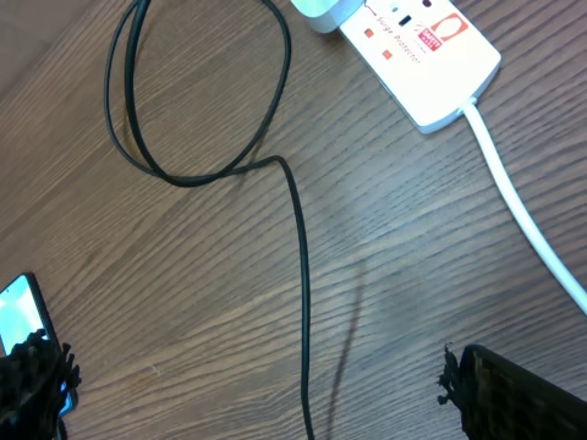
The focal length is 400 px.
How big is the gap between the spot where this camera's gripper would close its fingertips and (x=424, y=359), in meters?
0.22

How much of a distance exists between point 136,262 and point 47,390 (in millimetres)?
310

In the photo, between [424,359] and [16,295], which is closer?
[424,359]

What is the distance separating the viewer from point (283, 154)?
0.33 metres

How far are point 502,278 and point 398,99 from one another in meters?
0.14

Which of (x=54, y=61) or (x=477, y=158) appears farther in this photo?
(x=54, y=61)

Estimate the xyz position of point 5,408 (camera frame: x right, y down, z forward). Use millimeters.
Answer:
(-52, 34, 68)

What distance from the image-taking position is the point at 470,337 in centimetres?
27.0

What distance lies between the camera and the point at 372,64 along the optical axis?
0.28m

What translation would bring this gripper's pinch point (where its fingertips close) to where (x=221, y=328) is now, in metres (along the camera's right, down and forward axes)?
(-0.055, 0.058, 0.242)

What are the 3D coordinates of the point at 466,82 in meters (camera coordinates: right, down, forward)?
(0.110, -0.088, 0.259)

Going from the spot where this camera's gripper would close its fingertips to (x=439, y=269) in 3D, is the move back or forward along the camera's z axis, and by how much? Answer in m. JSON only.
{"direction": "forward", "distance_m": 0.185}

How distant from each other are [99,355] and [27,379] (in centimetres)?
35.6

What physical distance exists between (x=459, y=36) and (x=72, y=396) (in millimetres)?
463

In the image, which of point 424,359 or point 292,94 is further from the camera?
point 292,94

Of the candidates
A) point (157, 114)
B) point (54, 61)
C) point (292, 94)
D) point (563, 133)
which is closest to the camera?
point (563, 133)

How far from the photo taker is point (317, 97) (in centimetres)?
32.1

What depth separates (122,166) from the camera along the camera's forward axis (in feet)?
1.28

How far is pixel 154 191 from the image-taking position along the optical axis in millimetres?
372

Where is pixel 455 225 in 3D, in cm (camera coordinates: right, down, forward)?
(11.0, 0.4, 27.9)

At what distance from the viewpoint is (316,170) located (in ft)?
1.04

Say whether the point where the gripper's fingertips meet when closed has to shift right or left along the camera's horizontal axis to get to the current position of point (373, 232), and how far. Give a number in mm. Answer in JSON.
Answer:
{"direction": "right", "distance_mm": 65}

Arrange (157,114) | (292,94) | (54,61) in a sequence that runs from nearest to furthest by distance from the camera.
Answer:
(292,94) < (157,114) < (54,61)

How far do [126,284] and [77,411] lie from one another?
14.5 centimetres

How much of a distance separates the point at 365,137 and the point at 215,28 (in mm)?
179

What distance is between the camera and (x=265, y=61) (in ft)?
1.11

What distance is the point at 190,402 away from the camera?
343mm
